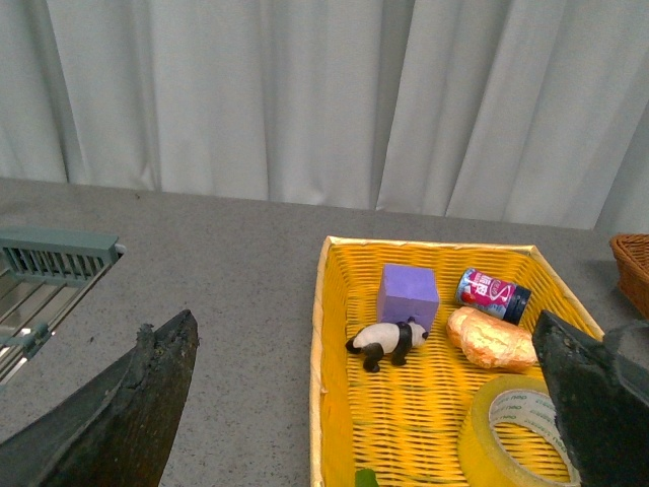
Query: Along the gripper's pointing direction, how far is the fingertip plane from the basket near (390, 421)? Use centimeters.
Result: 16.8 centimeters more.
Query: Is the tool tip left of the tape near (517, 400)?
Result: Yes
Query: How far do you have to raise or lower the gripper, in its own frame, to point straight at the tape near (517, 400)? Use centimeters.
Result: Move the gripper 23.2 centimeters down.
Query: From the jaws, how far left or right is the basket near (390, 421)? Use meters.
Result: About 0.053 meters right, I think.
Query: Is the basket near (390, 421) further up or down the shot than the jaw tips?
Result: The basket near (390, 421) is further down in the shot.
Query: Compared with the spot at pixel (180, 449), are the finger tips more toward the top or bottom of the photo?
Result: The finger tips are closer to the top edge than the spot at pixel (180, 449).
